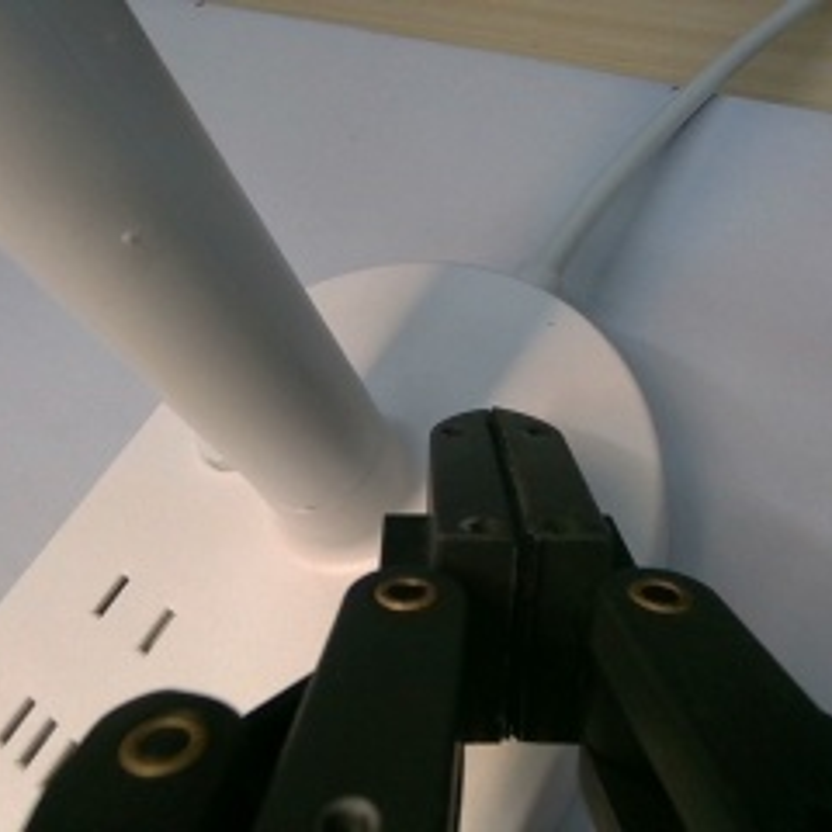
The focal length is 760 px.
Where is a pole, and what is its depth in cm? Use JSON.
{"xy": [112, 223], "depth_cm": 6.5}
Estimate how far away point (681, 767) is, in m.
0.052
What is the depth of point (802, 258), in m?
0.159
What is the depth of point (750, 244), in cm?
16.5
